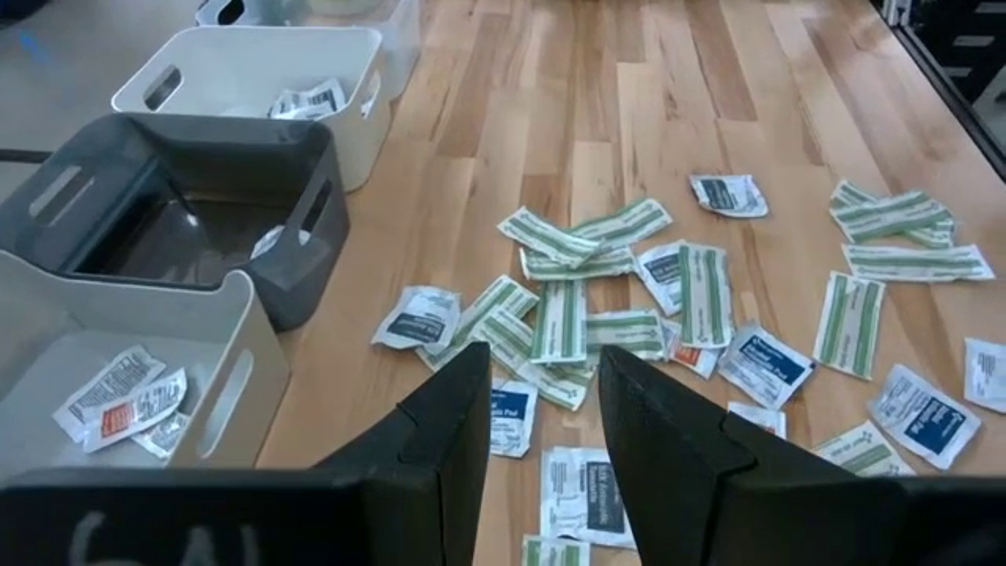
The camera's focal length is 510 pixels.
Input: The green-and-white strip at pixel <854, 297> width? Tell me briefly.
Output: It measures about 1.4 in.
Input: Let me check the distance from the white packet at pixel <928, 422> to the green-and-white strip at pixel <854, 297>. Tell me briefly.
Output: My estimate is 3.6 in.
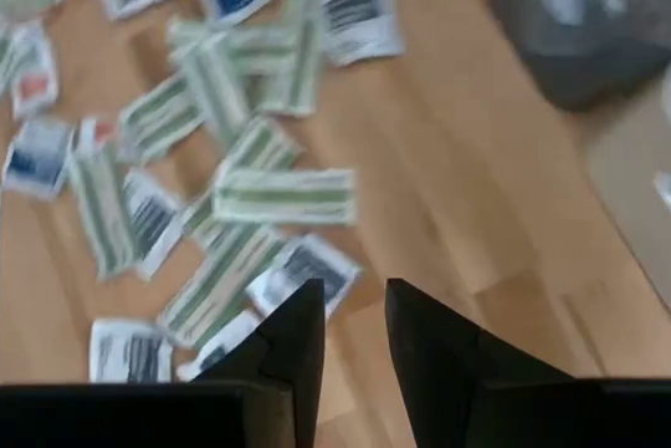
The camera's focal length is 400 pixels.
Input: The green-and-white bandage strip at pixel <205, 305> width? Tell me briefly.
Output: It measures about 1.3 in.
Input: Let me check the distance from the green-and-white bandage strip at pixel <205, 305> to the white packet at pixel <131, 347>. Tell me briefly.
Output: My estimate is 2.1 in.
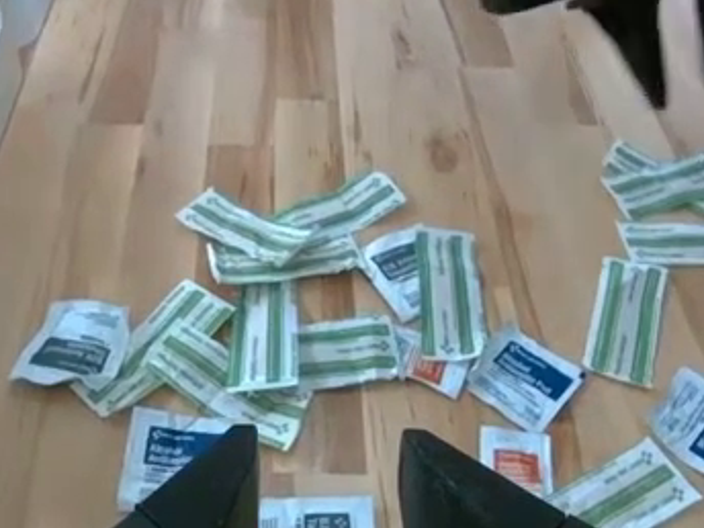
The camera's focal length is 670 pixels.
Input: Let me check the distance from the green-and-white strip at pixel <631, 283> to the blue label at pixel <516, 361>. Tell me briefly.
Output: My estimate is 3.7 in.
